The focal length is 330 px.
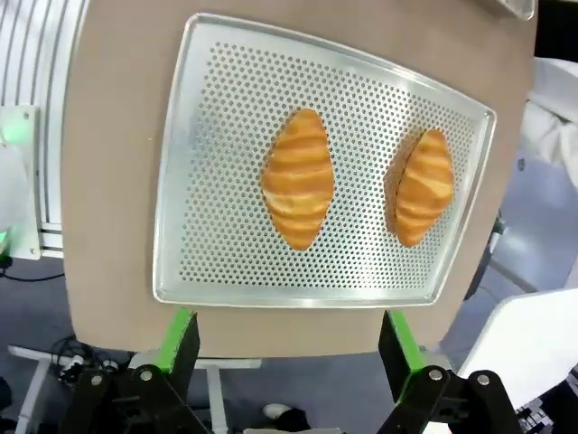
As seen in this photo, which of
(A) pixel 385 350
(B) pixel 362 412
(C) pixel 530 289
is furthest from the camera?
(B) pixel 362 412

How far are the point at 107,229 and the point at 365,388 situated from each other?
2.139 metres

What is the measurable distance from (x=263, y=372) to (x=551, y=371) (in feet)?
4.747

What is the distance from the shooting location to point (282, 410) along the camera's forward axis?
5.829 ft

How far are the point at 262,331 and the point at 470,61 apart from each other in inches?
17.99

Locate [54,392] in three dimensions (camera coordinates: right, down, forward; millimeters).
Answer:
(-1201, 866, 1185)

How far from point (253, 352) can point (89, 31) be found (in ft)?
1.435

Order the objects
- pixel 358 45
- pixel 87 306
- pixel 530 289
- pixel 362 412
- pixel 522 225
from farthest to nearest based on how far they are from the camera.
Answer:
1. pixel 362 412
2. pixel 522 225
3. pixel 530 289
4. pixel 87 306
5. pixel 358 45

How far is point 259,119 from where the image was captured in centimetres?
31.6

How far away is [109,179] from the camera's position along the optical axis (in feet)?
0.975

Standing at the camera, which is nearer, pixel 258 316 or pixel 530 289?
pixel 258 316

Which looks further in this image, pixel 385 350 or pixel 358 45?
pixel 358 45

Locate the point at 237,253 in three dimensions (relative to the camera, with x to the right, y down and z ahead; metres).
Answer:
(-0.058, 0.034, 0.362)

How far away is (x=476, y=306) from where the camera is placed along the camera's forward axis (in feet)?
6.262

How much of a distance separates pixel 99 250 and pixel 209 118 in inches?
7.36

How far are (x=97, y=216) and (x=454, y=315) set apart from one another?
1.860ft

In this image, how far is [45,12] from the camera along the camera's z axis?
0.979 feet

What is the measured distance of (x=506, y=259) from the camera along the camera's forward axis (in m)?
1.893

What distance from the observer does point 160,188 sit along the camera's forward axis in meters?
0.304

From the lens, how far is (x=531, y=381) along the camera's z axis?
84.6 centimetres

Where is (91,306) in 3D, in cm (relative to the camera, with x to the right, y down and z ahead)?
(-24.4, 10.3, 34.1)

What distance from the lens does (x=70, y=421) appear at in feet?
0.214

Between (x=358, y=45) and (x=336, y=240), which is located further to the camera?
(x=336, y=240)
